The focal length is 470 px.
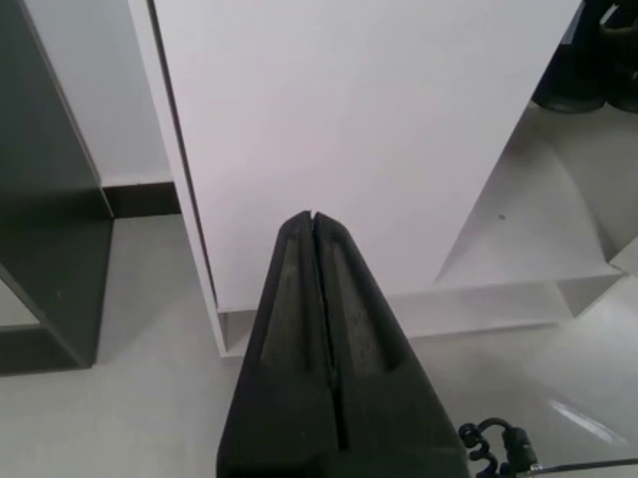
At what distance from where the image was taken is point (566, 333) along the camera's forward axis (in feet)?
1.884

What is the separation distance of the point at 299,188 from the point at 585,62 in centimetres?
25.4

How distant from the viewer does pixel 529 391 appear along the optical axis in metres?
0.530

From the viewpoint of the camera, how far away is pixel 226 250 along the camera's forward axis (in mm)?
348

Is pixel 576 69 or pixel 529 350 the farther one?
pixel 529 350

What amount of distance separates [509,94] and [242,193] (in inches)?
6.60

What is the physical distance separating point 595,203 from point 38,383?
0.610 m

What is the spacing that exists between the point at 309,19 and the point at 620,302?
0.562m

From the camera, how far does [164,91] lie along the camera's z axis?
0.763 ft

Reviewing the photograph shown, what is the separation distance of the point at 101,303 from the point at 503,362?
1.522ft

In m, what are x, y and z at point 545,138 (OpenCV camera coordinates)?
(0.261, -0.117, 0.576)

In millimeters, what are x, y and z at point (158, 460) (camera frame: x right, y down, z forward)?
(-158, 218, 445)

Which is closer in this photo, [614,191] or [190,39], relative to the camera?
[190,39]

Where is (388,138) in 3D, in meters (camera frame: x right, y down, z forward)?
(0.041, -0.060, 0.289)

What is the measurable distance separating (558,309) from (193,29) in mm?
513

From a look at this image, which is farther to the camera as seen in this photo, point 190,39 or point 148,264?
point 148,264

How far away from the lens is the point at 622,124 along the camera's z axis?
1.538 feet

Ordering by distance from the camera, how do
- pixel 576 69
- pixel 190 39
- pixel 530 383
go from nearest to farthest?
pixel 190 39 < pixel 576 69 < pixel 530 383

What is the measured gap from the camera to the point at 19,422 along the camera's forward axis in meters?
0.447

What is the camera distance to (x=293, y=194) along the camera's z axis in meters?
0.314

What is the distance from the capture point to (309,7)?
0.706 ft

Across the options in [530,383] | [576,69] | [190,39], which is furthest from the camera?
[530,383]

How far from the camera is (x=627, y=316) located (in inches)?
23.37
